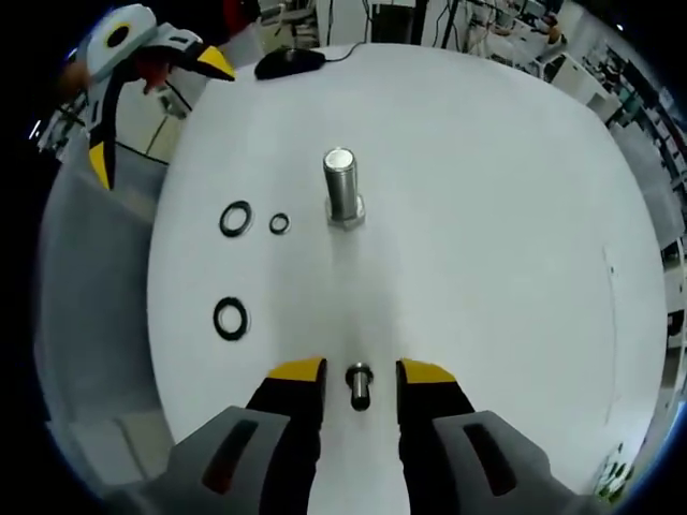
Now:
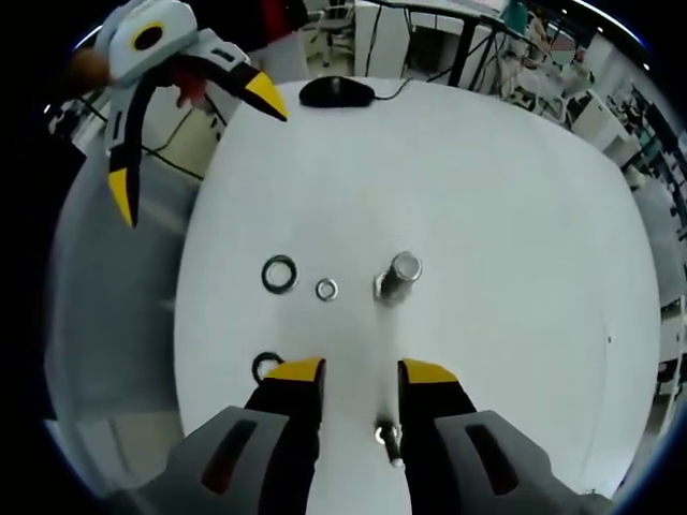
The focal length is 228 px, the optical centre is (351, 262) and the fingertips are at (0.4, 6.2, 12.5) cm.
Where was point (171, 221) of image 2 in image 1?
[142, 205]
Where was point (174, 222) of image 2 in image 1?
[145, 204]
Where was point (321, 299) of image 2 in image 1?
[275, 233]
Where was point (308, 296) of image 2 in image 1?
[263, 233]
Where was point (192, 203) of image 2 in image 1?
[161, 184]
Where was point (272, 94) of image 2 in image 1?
[218, 62]
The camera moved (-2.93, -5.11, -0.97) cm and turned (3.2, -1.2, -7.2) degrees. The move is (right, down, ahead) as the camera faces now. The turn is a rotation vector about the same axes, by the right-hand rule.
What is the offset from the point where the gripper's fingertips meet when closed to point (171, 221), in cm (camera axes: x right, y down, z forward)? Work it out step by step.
Match in image 1: (142, 205)
Lens distortion: too large to triangulate
Depth ≈ 20.3 cm
Right of the camera ≈ -21.1 cm
Down from the camera ≈ -4.8 cm
From the fingertips = (right, down, depth) - fingertips = (-21.1, -4.8, 20.3) - (0.4, 6.2, 12.5) = (-21.5, -11.0, 7.8) cm
Is that point where the fingertips would close? no
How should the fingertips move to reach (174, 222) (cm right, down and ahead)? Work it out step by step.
Match in image 1: (145, 204)
Lens distortion: too large to triangulate
Depth ≈ 20.7 cm
Right of the camera ≈ -20.9 cm
Down from the camera ≈ -4.7 cm
From the fingertips = (right, down, depth) - fingertips = (-20.9, -4.7, 20.7) - (0.4, 6.2, 12.5) = (-21.3, -10.9, 8.2) cm
Is that point where the fingertips would close? no
